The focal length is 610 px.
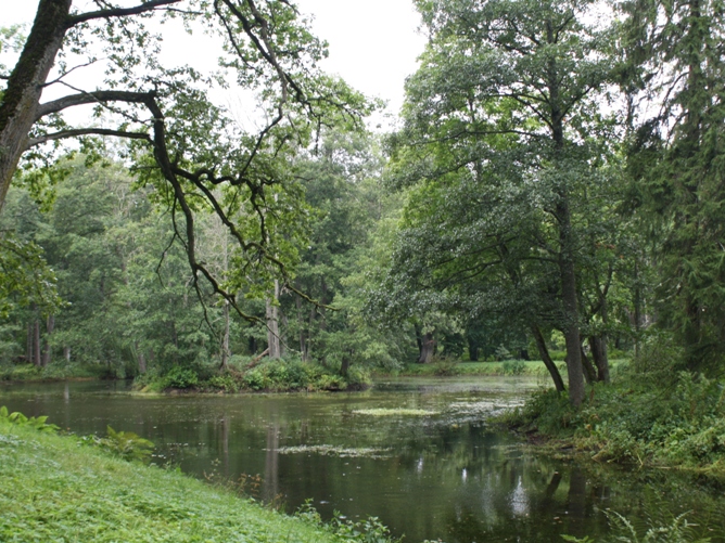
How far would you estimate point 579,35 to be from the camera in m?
15.7

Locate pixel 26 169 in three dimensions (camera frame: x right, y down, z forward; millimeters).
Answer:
(-5505, -1673, 10122)

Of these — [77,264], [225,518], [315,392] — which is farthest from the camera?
[77,264]

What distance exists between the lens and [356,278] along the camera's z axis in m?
31.6

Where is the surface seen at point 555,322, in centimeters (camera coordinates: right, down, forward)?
(484, 128, 1528)

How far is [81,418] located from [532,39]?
17686mm

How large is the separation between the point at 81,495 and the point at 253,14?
22.6ft

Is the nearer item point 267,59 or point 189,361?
point 267,59

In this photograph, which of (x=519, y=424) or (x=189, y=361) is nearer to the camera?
(x=519, y=424)

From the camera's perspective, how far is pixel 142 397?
30.0m

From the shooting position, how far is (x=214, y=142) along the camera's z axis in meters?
9.99

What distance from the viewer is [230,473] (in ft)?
38.9

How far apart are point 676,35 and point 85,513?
13.7m

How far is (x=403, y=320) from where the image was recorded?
16.1 metres

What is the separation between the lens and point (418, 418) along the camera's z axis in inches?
802

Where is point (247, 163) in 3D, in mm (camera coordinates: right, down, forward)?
(-1786, -1695, 9585)

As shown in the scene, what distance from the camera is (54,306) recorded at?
10.2 m

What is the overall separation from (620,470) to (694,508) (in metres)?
2.89

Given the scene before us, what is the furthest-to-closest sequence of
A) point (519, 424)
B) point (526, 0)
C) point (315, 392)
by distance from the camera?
1. point (315, 392)
2. point (519, 424)
3. point (526, 0)

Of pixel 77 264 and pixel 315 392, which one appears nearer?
pixel 315 392

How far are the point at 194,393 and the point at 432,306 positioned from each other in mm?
20482

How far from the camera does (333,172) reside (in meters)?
40.2

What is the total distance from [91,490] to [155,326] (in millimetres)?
29087
